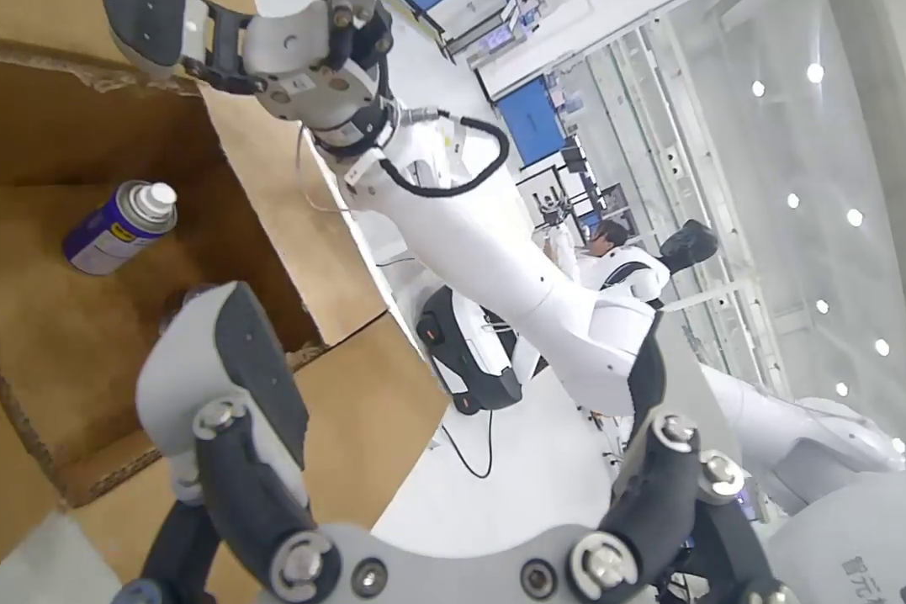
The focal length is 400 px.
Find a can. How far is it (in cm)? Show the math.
Location: (122, 226)
Opposite edges: (104, 204), (138, 252)
Span in the image = √((138 − 104)² + (252 − 204)²) = 59 px
Physical span ≈ 4.0 cm
Depth = focal length × physical span / span in the image = 400 × 4.0 / 59 = 27.1 cm
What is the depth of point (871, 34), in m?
3.644
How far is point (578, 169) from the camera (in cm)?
552.0
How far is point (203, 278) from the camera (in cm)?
41.9
